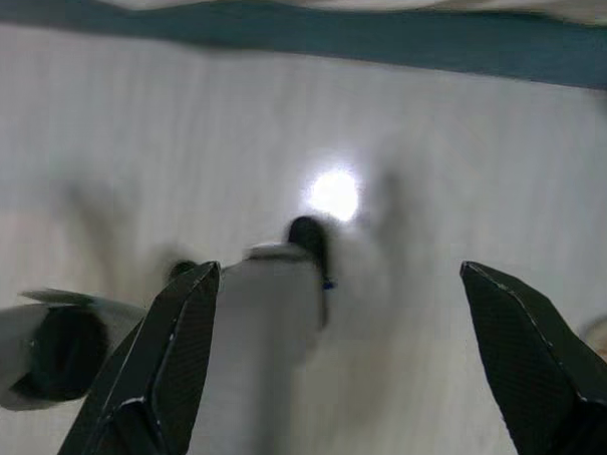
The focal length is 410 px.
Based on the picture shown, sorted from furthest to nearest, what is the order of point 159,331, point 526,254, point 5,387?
1. point 526,254
2. point 5,387
3. point 159,331

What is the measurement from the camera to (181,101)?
67.9 cm

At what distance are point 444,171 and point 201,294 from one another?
0.589 meters

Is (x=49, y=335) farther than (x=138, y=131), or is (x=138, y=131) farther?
(x=138, y=131)

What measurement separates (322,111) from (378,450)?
0.562m

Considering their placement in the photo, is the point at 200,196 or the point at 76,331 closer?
the point at 76,331

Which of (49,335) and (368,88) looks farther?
(368,88)

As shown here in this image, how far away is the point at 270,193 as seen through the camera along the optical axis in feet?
2.177

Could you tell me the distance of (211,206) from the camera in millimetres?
678

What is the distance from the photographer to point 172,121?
2.237 ft

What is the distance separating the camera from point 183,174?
68.3 cm

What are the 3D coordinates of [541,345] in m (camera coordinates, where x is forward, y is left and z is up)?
(0.077, -0.045, -0.023)

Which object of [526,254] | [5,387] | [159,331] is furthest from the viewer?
[526,254]

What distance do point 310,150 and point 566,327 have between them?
59.0cm

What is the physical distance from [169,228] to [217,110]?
0.214 meters

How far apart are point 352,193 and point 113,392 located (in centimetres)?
59.3

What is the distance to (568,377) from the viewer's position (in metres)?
0.070

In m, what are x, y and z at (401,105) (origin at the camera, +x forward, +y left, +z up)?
(0.629, -0.154, 0.190)

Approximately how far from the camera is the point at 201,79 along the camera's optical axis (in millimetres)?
673

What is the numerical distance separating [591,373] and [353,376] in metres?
0.632

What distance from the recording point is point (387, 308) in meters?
0.648

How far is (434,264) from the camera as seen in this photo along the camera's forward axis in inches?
24.86

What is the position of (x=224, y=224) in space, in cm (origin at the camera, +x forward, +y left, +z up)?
(67.7, 13.2, 0.4)
